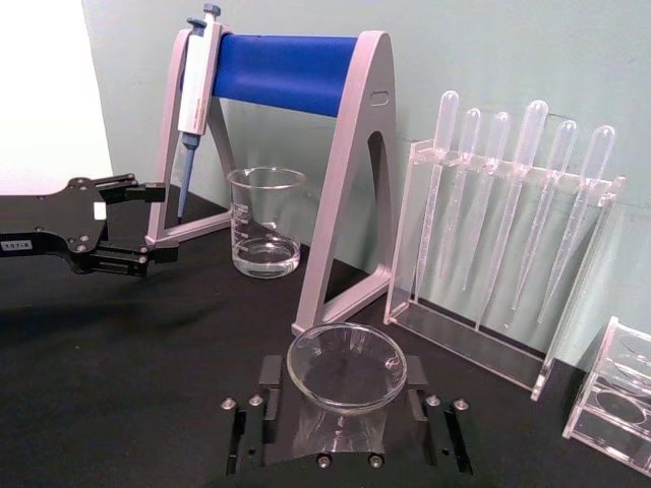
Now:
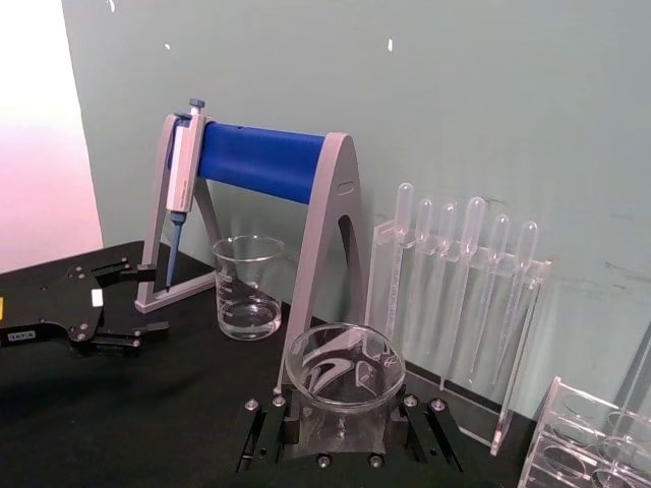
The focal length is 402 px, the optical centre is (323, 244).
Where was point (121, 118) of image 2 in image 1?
[132, 50]
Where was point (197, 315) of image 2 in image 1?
[210, 252]
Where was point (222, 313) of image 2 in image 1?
[237, 248]
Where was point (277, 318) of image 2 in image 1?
[295, 258]
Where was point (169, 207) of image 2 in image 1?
[181, 129]
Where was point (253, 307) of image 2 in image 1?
[270, 245]
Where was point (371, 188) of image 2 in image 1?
[406, 109]
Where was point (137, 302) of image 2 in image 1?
[148, 237]
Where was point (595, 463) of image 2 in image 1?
out of view
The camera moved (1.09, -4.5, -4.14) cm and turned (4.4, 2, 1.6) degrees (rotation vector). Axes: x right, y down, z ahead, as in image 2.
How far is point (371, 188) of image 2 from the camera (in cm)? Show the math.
Same point in image 1: (406, 109)
Lens distortion: small
With the camera's turn undone = (406, 109) rotated by (-4.4, -2, -1.6) degrees = (387, 141)
Shift in y = 141 - 188 = -47 px
Pixels from centre = 141 - 244 = -103 px
Depth = (focal length * move down - pixels from centre * move ahead) / shift = (402 * (-4.5) - (-103) * (-4.14)) / (-47) = (-1809 - 426.42) / (-47) = -2235.42 / (-47) = 47.6 cm
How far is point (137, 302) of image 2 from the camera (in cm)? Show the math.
Same point in image 1: (148, 237)
Lens distortion: small
With the camera's turn undone = (148, 237) rotated by (-4.4, -2, -1.6) degrees = (131, 273)
Shift in y = 273 - 302 = -29 px
Pixels from centre = 273 - 244 = 29 px
Depth = (focal length * move down - pixels from centre * move ahead) / shift = (402 * (-4.5) - 29 * (-4.14)) / (-29) = (-1809 - (-120.06)) / (-29) = -1688.94 / (-29) = 58.2 cm
